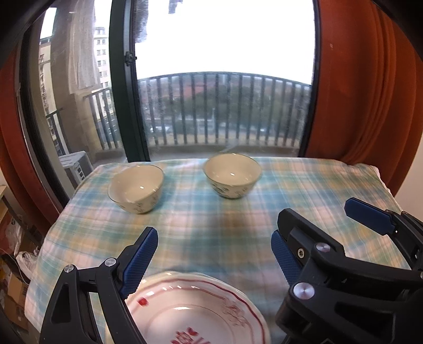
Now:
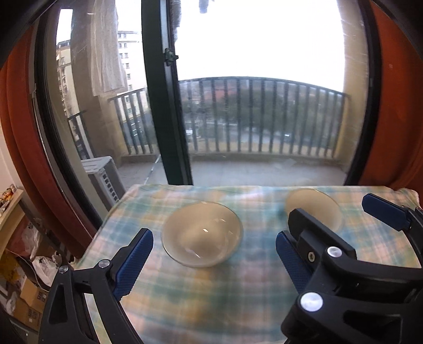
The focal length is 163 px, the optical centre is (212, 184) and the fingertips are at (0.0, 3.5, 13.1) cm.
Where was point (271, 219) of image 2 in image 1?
[201, 181]
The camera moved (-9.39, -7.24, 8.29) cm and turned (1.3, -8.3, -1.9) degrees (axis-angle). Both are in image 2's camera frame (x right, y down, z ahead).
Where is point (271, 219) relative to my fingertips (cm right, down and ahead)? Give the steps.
In image 1: (201, 181)
Lens distortion: too large to triangulate
Depth by eye ≈ 33.0 cm
Right of the camera ≈ 12.8 cm
Down from the camera ≈ 7.5 cm
Offset = (right, down, depth) - fingertips = (12.8, 7.5, 33.0) - (0.0, 3.5, 13.1) = (12.8, 4.0, 19.9) cm
Between the fingers? no
